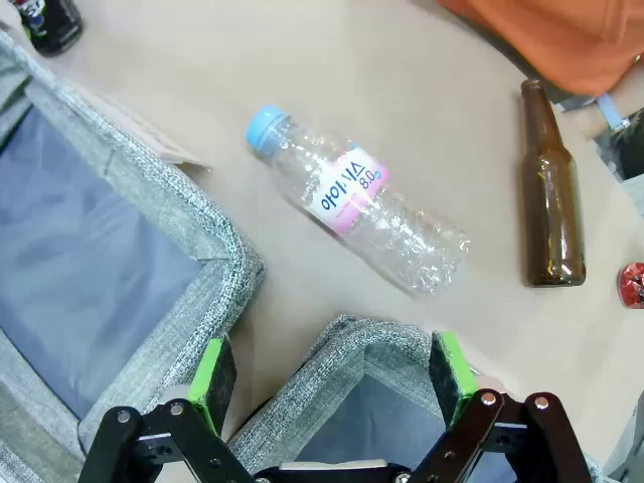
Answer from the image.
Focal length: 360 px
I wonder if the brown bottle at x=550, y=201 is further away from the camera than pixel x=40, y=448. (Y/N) Y
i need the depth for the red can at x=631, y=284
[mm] Looks like 290 mm.
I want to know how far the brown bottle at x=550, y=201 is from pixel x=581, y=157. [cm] approx 12.9 cm
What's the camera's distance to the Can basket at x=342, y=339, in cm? I'd estimate 17.8 cm.
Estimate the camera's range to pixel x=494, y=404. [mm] 88 mm from the camera.
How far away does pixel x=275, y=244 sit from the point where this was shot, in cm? Pixel x=275, y=244 sits about 25.9 cm away.
